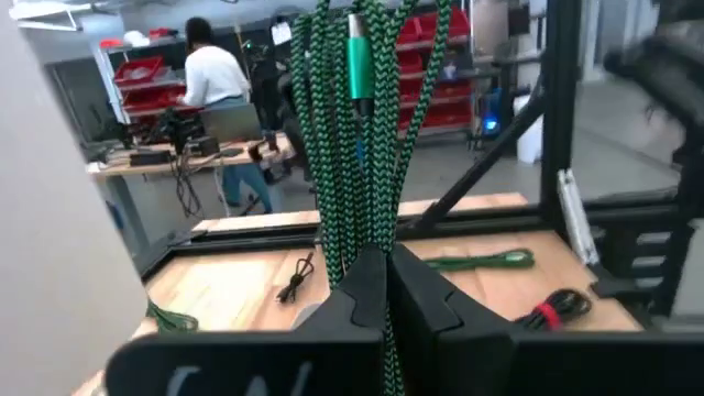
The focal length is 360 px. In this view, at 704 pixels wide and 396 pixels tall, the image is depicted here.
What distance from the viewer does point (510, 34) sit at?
3.942m

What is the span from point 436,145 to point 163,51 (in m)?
3.424

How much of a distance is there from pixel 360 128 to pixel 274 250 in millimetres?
621

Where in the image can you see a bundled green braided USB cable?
(351,165)

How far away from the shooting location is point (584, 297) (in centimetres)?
42.7

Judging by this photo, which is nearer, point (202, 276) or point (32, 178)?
point (32, 178)

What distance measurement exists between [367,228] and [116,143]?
123.99 inches

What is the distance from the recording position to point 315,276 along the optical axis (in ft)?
1.952

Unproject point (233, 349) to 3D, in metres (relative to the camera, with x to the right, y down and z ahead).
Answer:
(-0.012, 0.015, 0.035)

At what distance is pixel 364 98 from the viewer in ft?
0.356

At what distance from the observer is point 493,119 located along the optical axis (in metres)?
4.169

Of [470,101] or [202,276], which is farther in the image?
[470,101]

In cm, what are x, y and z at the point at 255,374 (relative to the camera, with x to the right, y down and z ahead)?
(-1.0, 1.8, 3.6)

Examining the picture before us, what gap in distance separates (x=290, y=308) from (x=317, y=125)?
1.488ft

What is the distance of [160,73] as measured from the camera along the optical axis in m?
3.795

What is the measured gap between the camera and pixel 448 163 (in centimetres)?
389.3

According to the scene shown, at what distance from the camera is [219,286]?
0.606m

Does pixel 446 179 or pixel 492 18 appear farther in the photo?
pixel 492 18
